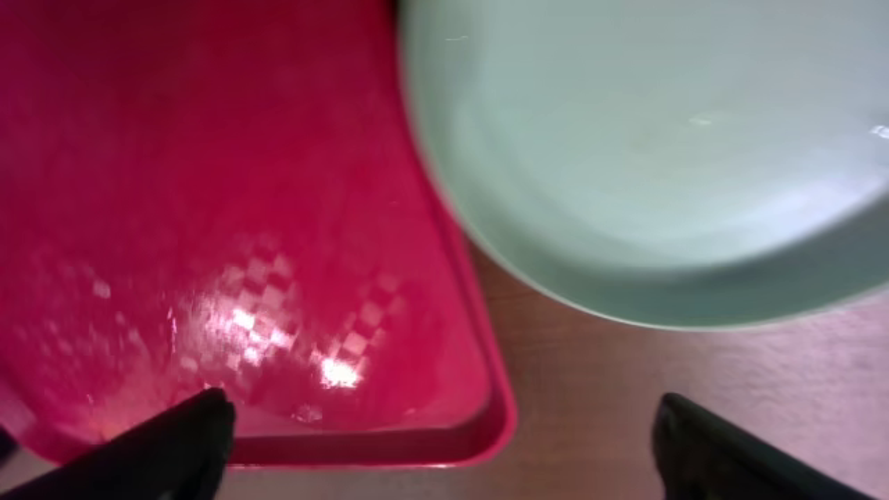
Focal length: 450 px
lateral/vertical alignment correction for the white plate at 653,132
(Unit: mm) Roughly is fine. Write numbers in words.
seventy-six millimetres to the right, forty-two millimetres up
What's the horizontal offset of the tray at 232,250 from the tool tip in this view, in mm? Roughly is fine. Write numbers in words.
one hundred ten millimetres to the left
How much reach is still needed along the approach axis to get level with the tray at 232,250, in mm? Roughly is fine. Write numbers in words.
one hundred forty-one millimetres
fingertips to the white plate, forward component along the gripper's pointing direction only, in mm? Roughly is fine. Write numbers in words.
ninety-two millimetres
